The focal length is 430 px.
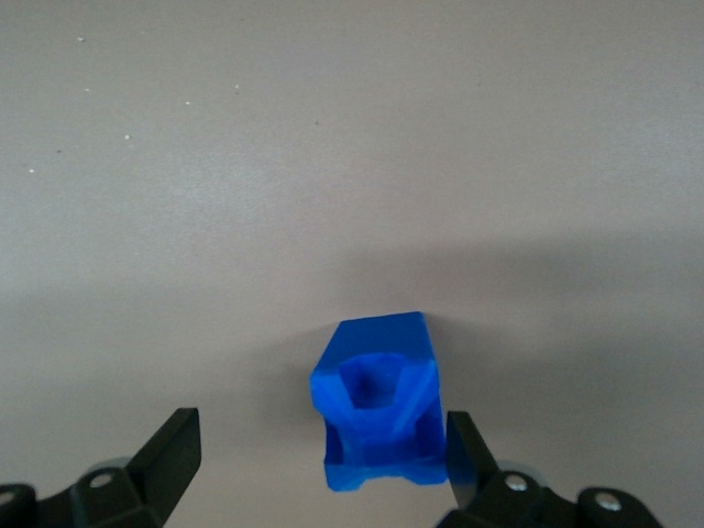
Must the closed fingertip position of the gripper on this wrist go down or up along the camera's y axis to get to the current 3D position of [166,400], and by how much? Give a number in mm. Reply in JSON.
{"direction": "down", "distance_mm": 25}

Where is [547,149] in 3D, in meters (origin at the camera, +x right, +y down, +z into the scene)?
(0.095, -0.058, 0.211)

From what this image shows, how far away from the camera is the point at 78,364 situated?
0.24 meters

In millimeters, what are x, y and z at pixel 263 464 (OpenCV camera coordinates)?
(-53, 113, 238)

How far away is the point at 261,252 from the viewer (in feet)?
0.75

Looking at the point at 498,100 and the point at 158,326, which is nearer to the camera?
the point at 498,100

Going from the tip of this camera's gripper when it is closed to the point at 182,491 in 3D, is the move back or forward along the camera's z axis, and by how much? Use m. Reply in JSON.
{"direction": "back", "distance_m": 0.029}

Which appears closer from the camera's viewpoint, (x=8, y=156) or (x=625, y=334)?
(x=625, y=334)

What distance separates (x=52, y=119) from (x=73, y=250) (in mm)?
74

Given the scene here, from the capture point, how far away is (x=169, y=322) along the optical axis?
237 millimetres

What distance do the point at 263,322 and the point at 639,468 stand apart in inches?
8.35

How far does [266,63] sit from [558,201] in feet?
0.55

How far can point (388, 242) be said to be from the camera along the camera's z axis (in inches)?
8.75

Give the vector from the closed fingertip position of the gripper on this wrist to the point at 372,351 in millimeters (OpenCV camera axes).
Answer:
(16, -20, 7)

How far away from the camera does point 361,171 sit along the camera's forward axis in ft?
0.72

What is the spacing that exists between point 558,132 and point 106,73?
0.24m

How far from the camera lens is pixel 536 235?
0.705ft

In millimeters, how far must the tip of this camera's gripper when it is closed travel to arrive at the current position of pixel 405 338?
43

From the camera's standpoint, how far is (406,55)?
21.4cm

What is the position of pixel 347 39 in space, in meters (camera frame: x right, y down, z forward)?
(-0.005, -0.116, 0.216)

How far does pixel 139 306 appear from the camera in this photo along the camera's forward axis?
0.781ft

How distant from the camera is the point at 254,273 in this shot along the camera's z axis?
23.0 cm

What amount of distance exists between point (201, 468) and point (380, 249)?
0.534 ft

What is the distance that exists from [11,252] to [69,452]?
123 millimetres
